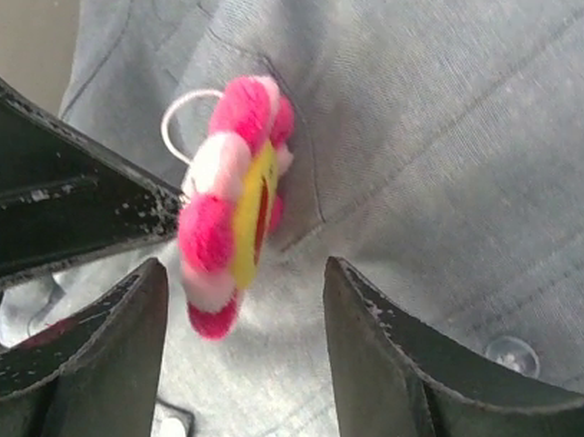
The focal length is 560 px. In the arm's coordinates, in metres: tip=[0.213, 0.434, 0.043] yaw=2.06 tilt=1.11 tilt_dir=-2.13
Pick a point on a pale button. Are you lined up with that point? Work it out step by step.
Pale button: pixel (510, 351)
Spot straight below the gripper: (302, 260)
Offset right in the image ≈ 0.058 m
Offset up in the image ≈ -0.016 m
Image right, in the arm's axes = (cos(yaw), sin(yaw)) = (cos(2.06), sin(2.06)) = (-0.470, 0.883)
Image up, in the arm's axes = (-sin(yaw), cos(yaw)) = (-0.883, -0.470)
Move = offset right * image right + offset up * image up = 0.058 * (-0.470, 0.883) + (-0.016) * (-0.883, -0.470) = (-0.013, 0.059) m
Goal = tip + move = (0.213, 0.434) + (-0.013, 0.059) = (0.200, 0.493) m
Distance to move = sqrt((-0.013)^2 + 0.059^2) = 0.060 m
Lined up (within 0.02 m)? 0.060 >= 0.02, so no
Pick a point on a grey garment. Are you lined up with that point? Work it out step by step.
Grey garment: pixel (484, 20)
Spot straight below the gripper: (302, 260)
Offset right in the image ≈ 0.053 m
Offset up in the image ≈ 0.060 m
Image right, in the arm's axes = (cos(yaw), sin(yaw)) = (cos(2.06), sin(2.06)) = (-0.470, 0.883)
Image up, in the arm's axes = (-sin(yaw), cos(yaw)) = (-0.883, -0.470)
Move = offset right * image right + offset up * image up = 0.053 * (-0.470, 0.883) + 0.060 * (-0.883, -0.470) = (-0.078, 0.019) m
Goal = tip + move = (0.213, 0.434) + (-0.078, 0.019) = (0.135, 0.453) m
Distance to move = sqrt((-0.078)^2 + 0.019^2) = 0.080 m
Lined up (within 0.02 m)? 0.080 >= 0.02, so no
